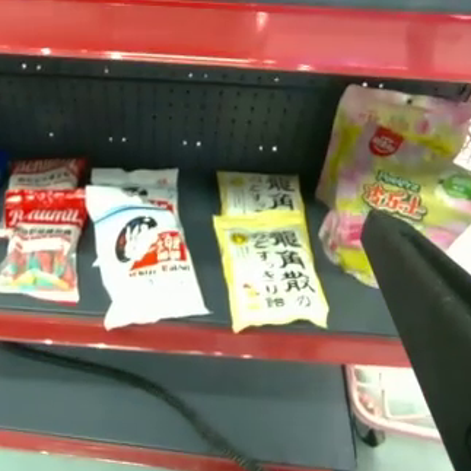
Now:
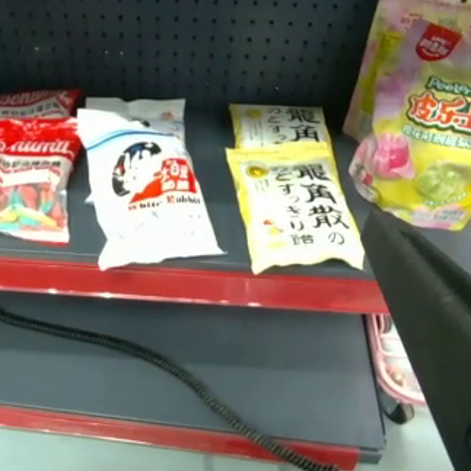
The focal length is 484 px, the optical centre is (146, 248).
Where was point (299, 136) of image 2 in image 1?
[276, 204]
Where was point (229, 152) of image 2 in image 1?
[216, 219]
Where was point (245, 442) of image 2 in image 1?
[232, 465]
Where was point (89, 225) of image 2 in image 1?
[96, 286]
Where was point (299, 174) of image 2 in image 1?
[275, 241]
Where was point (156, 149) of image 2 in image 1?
[153, 223]
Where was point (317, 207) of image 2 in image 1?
[288, 273]
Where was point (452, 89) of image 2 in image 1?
[397, 183]
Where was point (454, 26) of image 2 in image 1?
[402, 123]
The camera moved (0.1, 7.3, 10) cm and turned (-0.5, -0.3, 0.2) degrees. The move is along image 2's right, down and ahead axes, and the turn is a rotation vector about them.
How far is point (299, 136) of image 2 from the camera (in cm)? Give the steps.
Same point in image 1: (276, 204)
Lens distortion: small
With the camera's turn undone = (276, 204) rotated by (0.5, 0.3, -0.2) degrees = (279, 199)
Parallax in y = 199 - 136 = 63 px
Pixels from centre = 199 - 248 = -49 px
Depth = (focal length * move down - pixels from centre * move ahead) / parallax = (484 * 7.3 - (-49) * 10) / 63 = (3533.2 - (-490)) / 63 = 4023.2 / 63 = 63.9 cm
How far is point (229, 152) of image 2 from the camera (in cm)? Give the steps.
Same point in image 1: (216, 219)
Lens distortion: small
With the camera's turn undone = (216, 219) rotated by (0.5, 0.3, -0.2) degrees = (219, 214)
Parallax in y = 214 - 152 = 62 px
Pixels from centre = 214 - 248 = -34 px
Depth = (focal length * move down - pixels from centre * move ahead) / parallax = (484 * 7.3 - (-34) * 10) / 62 = (3533.2 - (-340)) / 62 = 3873.2 / 62 = 62.5 cm
